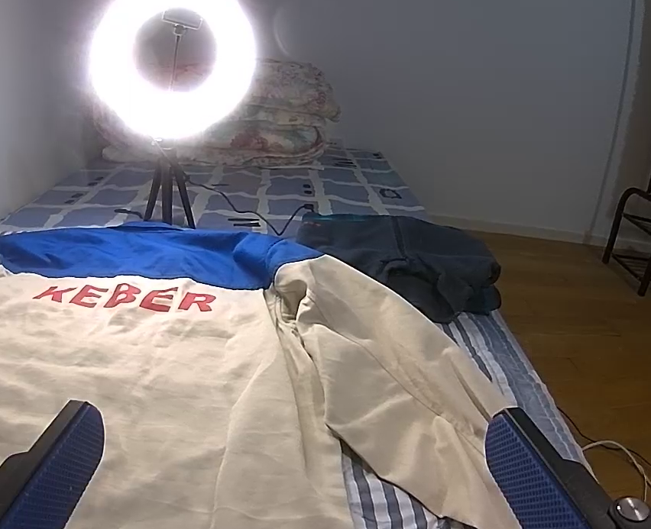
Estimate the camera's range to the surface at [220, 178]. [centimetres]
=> 124.1 centimetres, roughly.
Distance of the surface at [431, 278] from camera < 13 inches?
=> No.
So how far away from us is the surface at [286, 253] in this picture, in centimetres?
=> Looks like 71.5 centimetres.
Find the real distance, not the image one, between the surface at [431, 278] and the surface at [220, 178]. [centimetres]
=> The distance is about 74.6 centimetres.
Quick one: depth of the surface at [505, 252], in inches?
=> That's 77.0 inches.
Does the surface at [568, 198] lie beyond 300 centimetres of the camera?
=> No.
